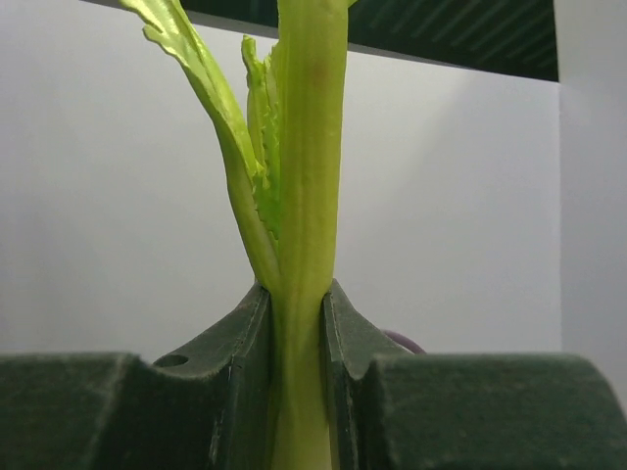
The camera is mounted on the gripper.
**What's the camera depth reading for the point at (200, 259)?
(A) 59.3 cm
(B) 27.7 cm**
(A)

**Depth reading at the point at (281, 399)?
(A) 23.3 cm
(B) 12.0 cm**
(B)

**By what amount is the point at (506, 257) deeper than the point at (125, 201)?
(A) 30.3 cm
(B) 16.2 cm
(C) 8.7 cm
(D) 56.6 cm**
(B)

**Please give distance of the point at (281, 399) from the point at (125, 201).
(A) 53.7 cm
(B) 26.8 cm**
(A)

**Find out if the point at (343, 262) is farther than 50 cm from the camera
(A) No
(B) Yes**
(B)

